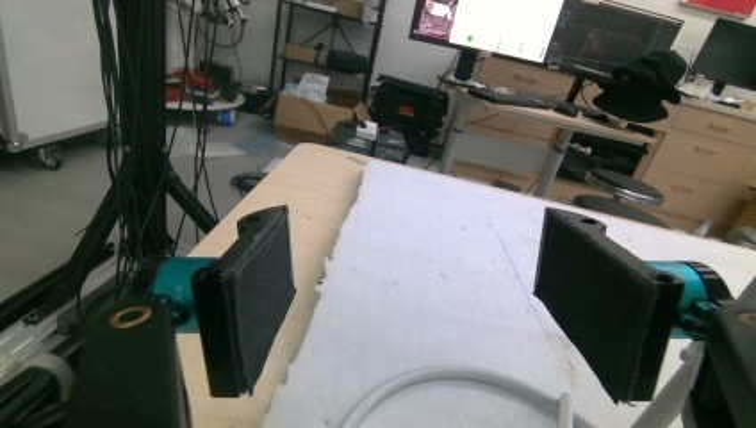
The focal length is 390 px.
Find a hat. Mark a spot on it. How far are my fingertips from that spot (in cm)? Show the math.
Where the fingertips would meet: at (411, 239), depth ≈ 11.4 cm
Hat: at (644, 81), depth ≈ 153.6 cm
Ahead = object depth - fingertip depth = 153.6 - 11.4 = 142.2 cm
Right of the fingertips ≈ 105.6 cm
Down from the fingertips ≈ -54.0 cm
Distance = √(ahead² + right² + down²) = √(142.2² + 105.6² + (-54.0)²) = 185.2 cm
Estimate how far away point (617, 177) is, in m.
1.817
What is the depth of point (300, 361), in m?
0.178
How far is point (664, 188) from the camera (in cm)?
273.3
